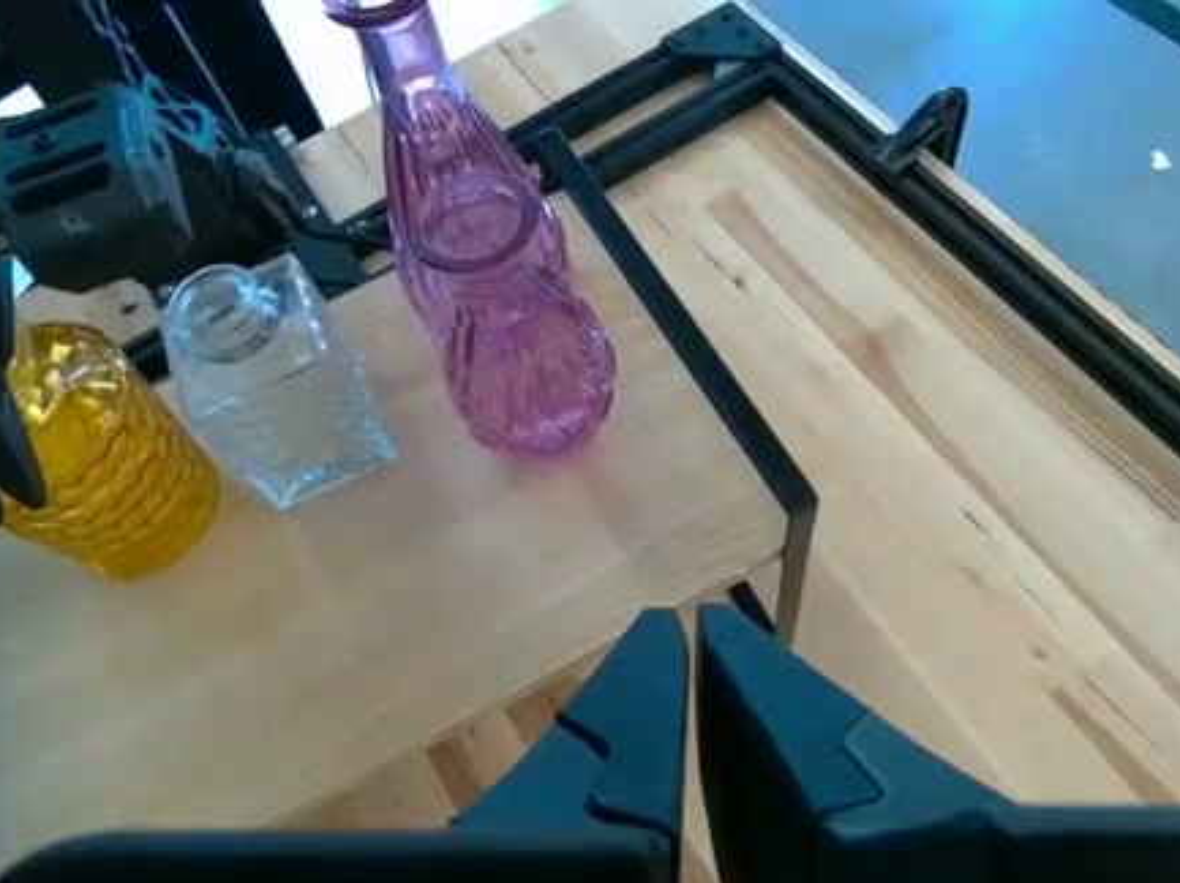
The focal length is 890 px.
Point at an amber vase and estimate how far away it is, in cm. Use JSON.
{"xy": [107, 448], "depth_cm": 29.6}
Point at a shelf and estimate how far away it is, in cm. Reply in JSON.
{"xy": [527, 570], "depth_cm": 31.9}
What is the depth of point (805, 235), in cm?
55.3
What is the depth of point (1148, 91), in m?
1.678
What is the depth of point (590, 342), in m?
0.296
